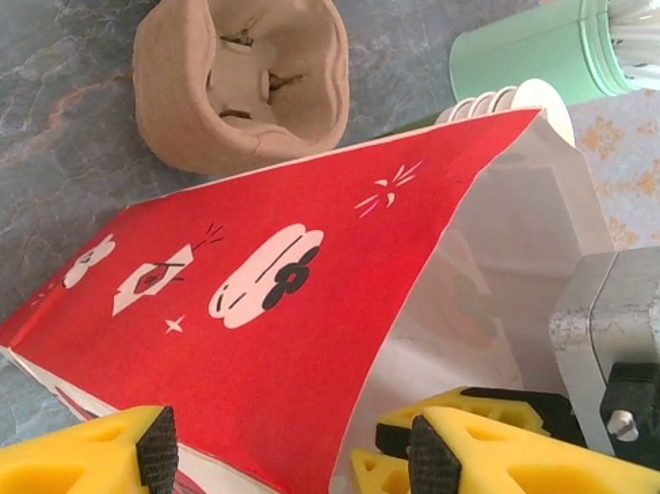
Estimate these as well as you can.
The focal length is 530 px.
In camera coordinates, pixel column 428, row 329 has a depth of 9.1 in.
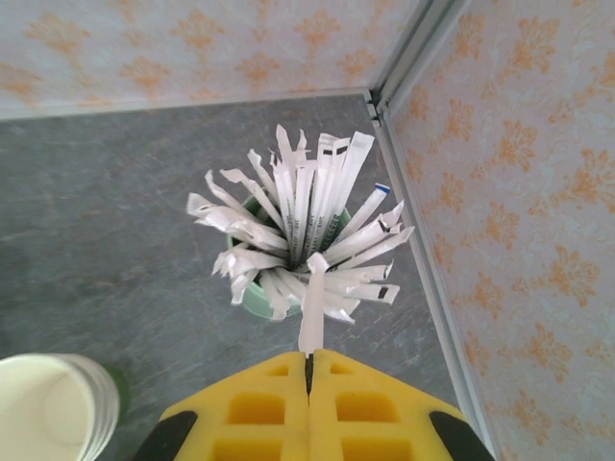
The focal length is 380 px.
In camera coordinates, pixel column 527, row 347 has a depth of 16.4 in.
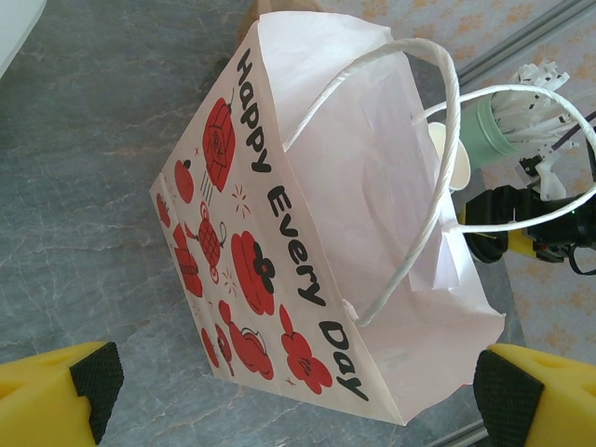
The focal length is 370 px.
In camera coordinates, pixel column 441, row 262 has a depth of 9.1 in.
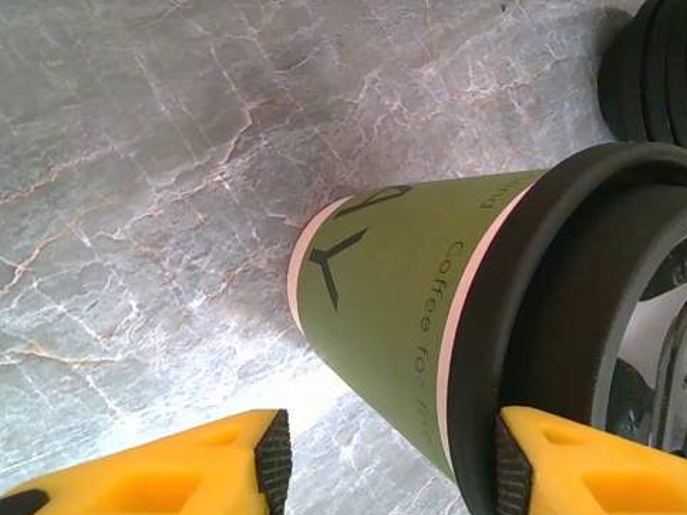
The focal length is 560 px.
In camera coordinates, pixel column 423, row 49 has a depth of 8.1 in.
